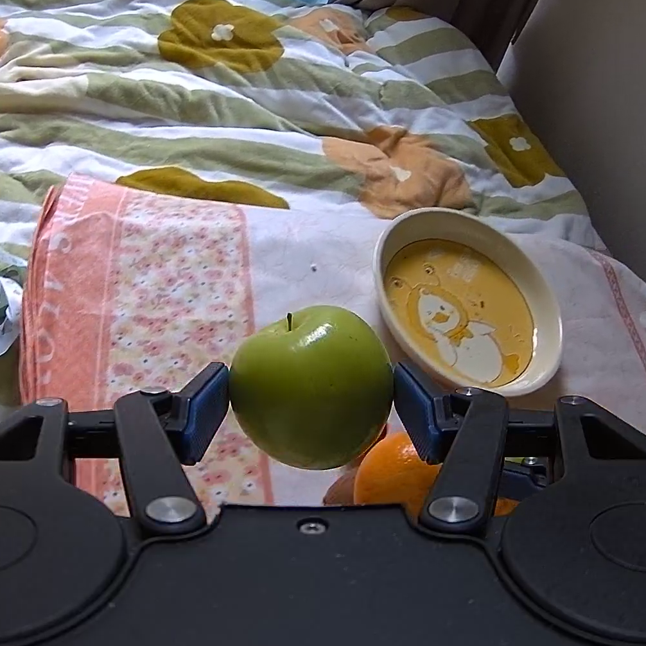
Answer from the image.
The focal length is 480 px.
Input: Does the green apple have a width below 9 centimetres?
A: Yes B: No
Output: A
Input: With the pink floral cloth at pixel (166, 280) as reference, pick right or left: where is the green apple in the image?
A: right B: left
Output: A
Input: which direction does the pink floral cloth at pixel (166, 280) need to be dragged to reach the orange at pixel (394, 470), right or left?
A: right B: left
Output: A
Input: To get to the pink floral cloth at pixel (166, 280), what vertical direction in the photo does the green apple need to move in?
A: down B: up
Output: B
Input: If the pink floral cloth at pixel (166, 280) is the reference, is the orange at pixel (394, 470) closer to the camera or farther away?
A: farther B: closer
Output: B
